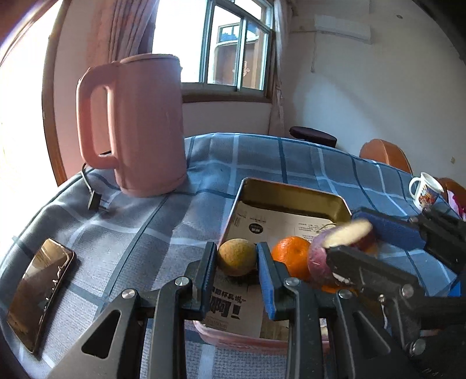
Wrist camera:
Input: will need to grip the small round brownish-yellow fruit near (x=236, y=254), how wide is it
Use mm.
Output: 24 mm or so.
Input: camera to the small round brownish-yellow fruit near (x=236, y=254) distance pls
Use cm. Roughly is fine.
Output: It's roughly 11 cm from the lens.
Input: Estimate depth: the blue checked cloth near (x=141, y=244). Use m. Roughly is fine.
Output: 0.18 m from the camera.
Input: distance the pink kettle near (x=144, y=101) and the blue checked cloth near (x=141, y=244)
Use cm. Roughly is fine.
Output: Approximately 19 cm.
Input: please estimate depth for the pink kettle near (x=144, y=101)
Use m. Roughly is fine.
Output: 0.20 m, roughly.
